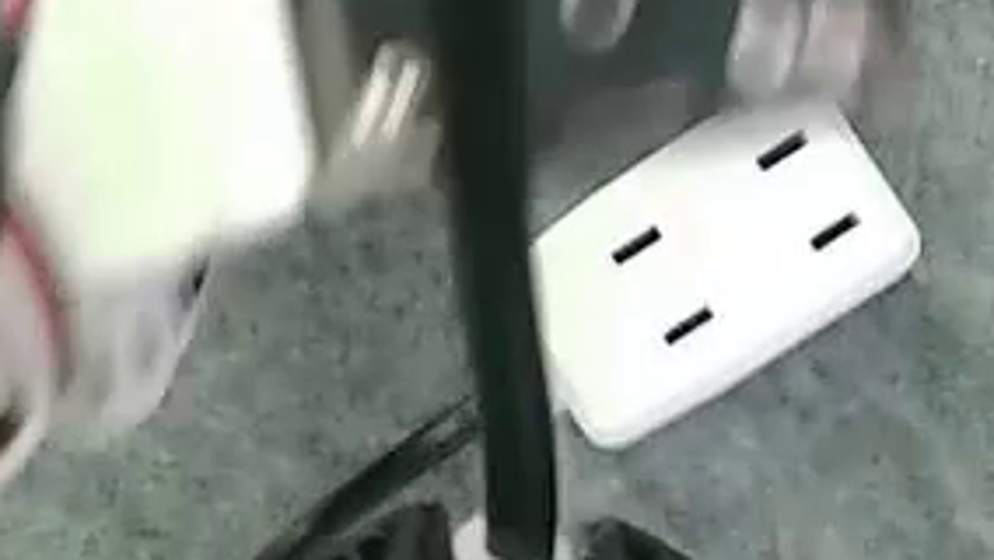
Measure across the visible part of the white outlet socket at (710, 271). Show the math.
Actual size ≈ 3.0 cm
Opposite edges: (640, 162), (769, 362)
Apparent size = √((769 − 640)² + (362 − 162)²) = 238 px
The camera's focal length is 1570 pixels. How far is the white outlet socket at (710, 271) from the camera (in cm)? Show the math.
Depth = focal length × actual size / apparent size = 1570 × 3.0 / 238 = 19.8 cm
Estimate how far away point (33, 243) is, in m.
0.118
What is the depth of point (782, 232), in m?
0.197
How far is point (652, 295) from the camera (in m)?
0.197
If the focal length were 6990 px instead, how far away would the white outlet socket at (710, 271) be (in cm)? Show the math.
Depth = focal length × actual size / apparent size = 6990 × 3.0 / 238 = 88.1 cm
